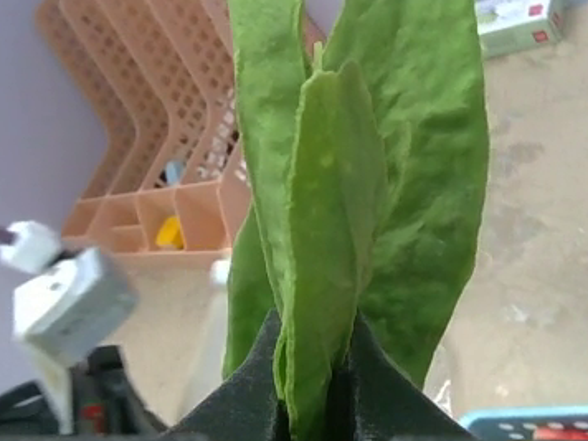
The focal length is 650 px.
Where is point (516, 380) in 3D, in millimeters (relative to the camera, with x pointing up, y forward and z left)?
(-117, 462, -163)

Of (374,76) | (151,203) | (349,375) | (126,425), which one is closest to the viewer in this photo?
(349,375)

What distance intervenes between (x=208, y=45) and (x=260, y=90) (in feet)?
2.47

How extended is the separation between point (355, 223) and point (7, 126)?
893 mm

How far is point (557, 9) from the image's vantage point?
633mm

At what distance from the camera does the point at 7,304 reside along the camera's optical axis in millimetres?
871

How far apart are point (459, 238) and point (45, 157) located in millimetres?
881

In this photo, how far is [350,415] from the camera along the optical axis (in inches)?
3.31

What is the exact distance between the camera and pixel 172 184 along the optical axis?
33.49 inches

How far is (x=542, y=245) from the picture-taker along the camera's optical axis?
51.4 cm

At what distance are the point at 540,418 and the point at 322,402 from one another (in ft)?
0.99

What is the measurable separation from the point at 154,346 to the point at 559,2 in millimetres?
582

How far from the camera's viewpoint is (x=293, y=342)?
93mm

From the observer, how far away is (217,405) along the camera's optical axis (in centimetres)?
8.8

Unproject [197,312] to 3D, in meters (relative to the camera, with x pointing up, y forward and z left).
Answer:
(-0.109, 0.761, 0.112)

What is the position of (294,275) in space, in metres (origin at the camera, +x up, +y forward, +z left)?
(-0.008, 0.091, 0.000)

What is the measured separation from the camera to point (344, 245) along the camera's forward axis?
93 mm

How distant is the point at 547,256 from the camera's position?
19.87 inches

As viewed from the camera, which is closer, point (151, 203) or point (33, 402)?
point (33, 402)

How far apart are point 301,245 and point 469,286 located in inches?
18.63

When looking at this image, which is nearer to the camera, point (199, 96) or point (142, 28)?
point (142, 28)

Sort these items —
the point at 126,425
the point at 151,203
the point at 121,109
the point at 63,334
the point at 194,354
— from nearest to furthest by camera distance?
the point at 63,334 → the point at 126,425 → the point at 194,354 → the point at 151,203 → the point at 121,109

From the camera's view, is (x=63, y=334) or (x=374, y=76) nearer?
(x=374, y=76)
